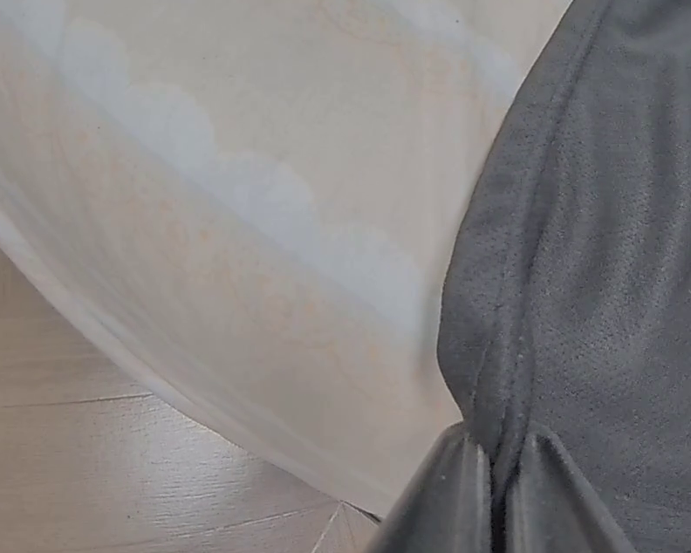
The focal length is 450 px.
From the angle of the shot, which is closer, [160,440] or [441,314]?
[441,314]

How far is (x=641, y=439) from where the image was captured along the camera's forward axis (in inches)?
4.05

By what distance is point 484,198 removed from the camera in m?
0.110

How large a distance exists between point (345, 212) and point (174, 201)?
40 mm

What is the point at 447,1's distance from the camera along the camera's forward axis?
0.129 meters

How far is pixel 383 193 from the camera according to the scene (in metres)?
0.107

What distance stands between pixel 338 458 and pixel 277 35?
11.7 centimetres

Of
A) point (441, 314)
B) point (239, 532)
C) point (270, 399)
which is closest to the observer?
point (441, 314)

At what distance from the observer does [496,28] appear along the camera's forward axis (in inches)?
5.13

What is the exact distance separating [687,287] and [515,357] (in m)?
0.071

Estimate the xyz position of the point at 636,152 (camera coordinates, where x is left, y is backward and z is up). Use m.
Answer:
(-0.095, -0.125, 0.040)

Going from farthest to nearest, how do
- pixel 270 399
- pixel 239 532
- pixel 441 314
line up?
pixel 239 532
pixel 270 399
pixel 441 314

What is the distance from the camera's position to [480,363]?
0.097 metres

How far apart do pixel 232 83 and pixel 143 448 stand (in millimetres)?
463

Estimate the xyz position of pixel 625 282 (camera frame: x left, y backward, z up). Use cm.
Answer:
(-7.7, -11.1, -0.4)

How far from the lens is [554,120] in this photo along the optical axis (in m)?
0.123

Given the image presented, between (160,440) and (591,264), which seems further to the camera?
(160,440)

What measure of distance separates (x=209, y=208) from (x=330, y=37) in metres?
0.055

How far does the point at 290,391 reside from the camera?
0.120 meters

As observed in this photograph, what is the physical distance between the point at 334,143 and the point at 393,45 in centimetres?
3.7

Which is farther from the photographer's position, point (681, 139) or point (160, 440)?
point (160, 440)

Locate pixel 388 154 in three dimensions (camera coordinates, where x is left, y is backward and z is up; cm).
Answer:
(-1.0, -10.9, 3.0)

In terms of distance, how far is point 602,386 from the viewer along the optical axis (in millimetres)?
103
